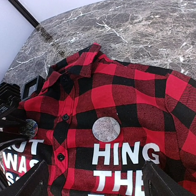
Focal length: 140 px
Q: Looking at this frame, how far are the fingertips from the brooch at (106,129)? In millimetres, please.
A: 122 mm.
